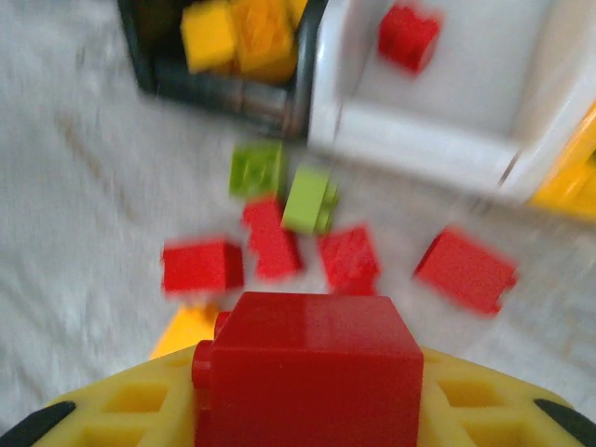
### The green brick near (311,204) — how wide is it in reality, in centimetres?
2.7cm.

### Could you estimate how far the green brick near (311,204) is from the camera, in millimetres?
204mm.

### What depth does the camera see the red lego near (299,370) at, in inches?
2.4in.

